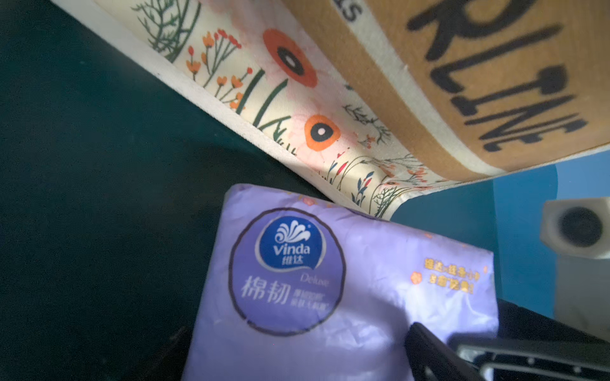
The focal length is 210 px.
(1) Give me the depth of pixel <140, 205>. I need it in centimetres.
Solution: 10.3cm
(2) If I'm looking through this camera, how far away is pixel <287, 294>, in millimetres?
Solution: 77mm
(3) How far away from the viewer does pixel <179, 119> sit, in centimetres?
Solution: 11.6cm
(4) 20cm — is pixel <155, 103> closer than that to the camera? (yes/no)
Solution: Yes
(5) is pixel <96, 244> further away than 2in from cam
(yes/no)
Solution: Yes
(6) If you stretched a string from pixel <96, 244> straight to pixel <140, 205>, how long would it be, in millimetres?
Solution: 22mm
